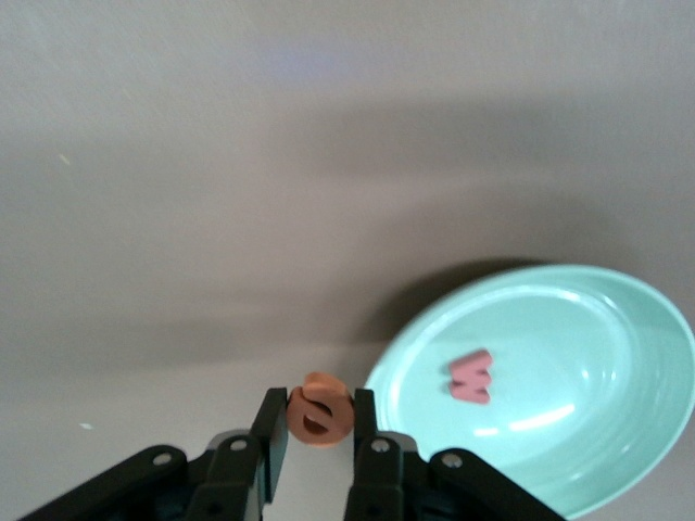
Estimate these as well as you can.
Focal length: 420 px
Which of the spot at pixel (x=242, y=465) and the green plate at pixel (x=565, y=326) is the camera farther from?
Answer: green plate at pixel (x=565, y=326)
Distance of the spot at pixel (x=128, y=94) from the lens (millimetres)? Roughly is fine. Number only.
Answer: 183
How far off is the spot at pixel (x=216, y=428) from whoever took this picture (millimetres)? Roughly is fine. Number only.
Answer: 262
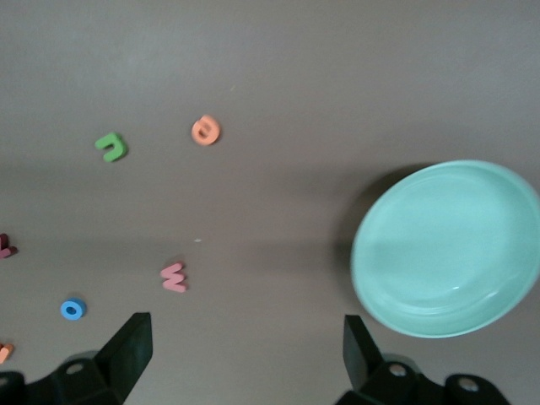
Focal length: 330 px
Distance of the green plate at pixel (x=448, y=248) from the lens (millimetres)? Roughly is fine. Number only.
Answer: 355
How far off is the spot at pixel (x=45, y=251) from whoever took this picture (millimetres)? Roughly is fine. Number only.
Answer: 362
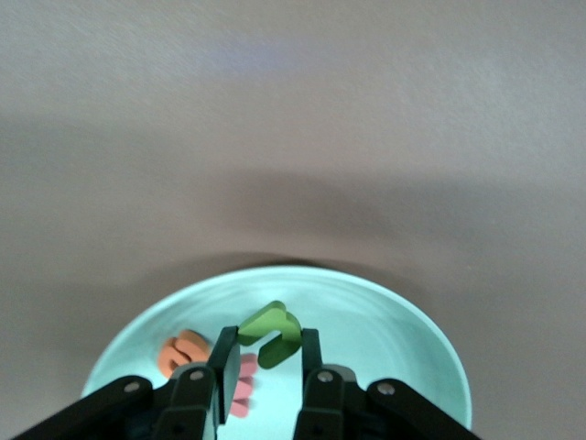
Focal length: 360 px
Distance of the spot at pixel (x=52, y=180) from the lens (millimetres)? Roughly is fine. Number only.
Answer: 160
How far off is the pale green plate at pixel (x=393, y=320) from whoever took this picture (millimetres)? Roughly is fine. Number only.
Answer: 178
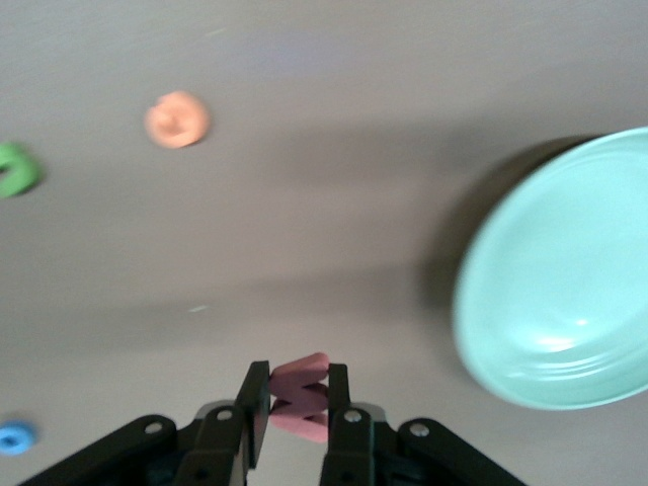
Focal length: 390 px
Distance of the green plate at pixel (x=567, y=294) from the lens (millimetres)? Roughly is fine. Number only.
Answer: 270
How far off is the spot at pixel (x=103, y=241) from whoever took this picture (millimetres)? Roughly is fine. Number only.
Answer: 234
